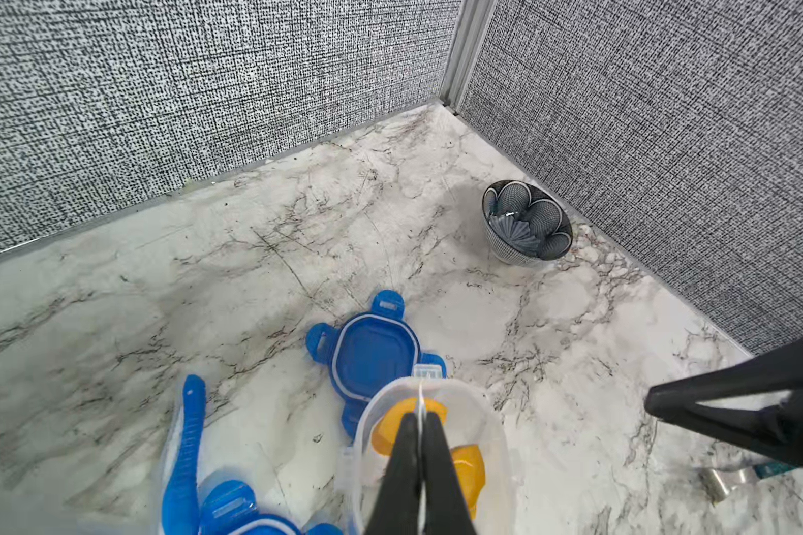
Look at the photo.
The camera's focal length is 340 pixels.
Query: From the wrist camera view, is the patterned bowl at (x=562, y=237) on the gripper's left side?
Result: no
Query: How far forward, along the gripper's axis, is the patterned bowl from the tips of the jaws?
Result: 295 millimetres or so.
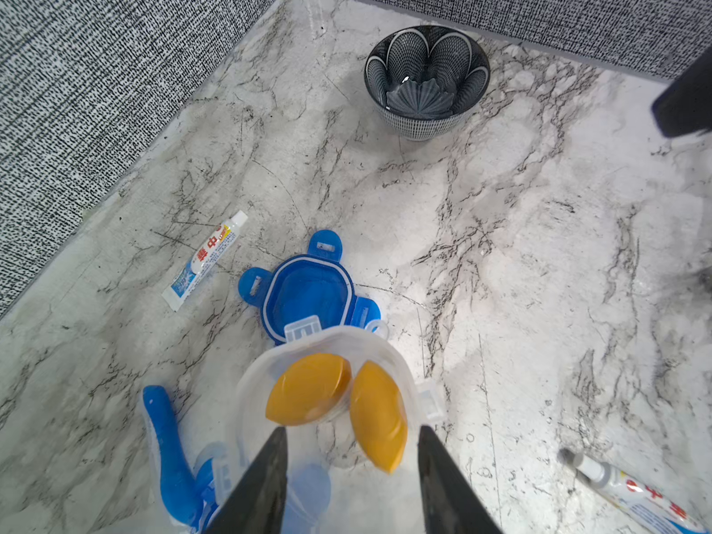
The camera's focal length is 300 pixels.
Query: From the wrist camera view, is the blue clip lid on the gripper's left side?
Result: yes
Query: How far forward, along the gripper's axis, is the blue clip lid from the tips of the jaws?
Result: 170 millimetres or so.
